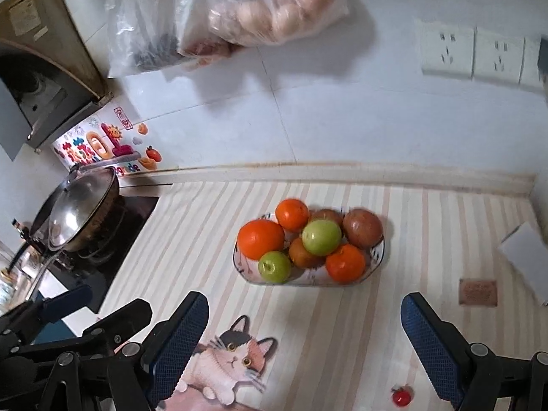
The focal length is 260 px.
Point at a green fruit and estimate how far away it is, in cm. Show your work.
Location: (320, 236)
Endpoints: (305, 248), (337, 224)
Apparent span = √((337 - 305)² + (248 - 224)²) = 40 px
Actual span ≈ 5.9 cm
Distance = focal length × actual span / apparent span = 260 × 5.9 / 40 = 38.4 cm
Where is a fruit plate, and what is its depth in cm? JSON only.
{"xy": [247, 268], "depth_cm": 47.0}
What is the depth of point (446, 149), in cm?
43.7
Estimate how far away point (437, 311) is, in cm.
35.6
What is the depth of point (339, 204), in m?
0.535
